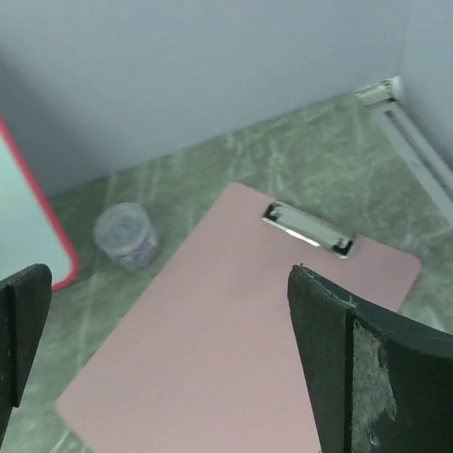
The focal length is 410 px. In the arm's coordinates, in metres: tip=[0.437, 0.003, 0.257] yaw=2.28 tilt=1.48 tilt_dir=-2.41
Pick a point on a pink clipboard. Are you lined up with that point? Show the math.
Pink clipboard: at (189, 386)
Where the gripper would land if it went straight down: (256, 409)
Offset right in the picture ≈ -0.060 m
Offset up in the picture ≈ 0.022 m
Picture right, in the arm's axes = (cos(yaw), sin(yaw)) = (cos(2.28), sin(2.28)) = (-0.651, 0.759)
Picture up, in the arm's axes = (-sin(yaw), cos(yaw)) = (-0.759, -0.651)
Move = offset right × picture right + offset up × picture up = -0.060 × (-0.651, 0.759) + 0.022 × (-0.759, -0.651) = (0.022, -0.060) m
Goal = tip + move = (0.437, 0.003) + (0.022, -0.060) = (0.459, -0.057) m
Distance to move = √(0.022² + (-0.060)²) = 0.064 m
Lined up (within 0.02 m)? 0.064 ≥ 0.02, so no
